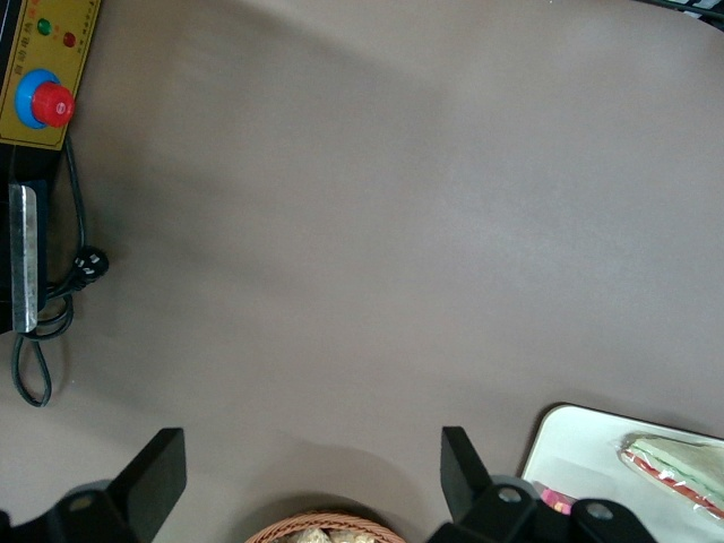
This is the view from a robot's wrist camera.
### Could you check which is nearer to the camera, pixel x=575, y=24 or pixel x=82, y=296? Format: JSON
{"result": "pixel x=575, y=24"}

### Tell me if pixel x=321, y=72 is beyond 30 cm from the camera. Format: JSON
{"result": true}

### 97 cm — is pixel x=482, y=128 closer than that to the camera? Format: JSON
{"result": true}

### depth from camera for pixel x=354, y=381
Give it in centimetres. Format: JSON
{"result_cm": 55.2}

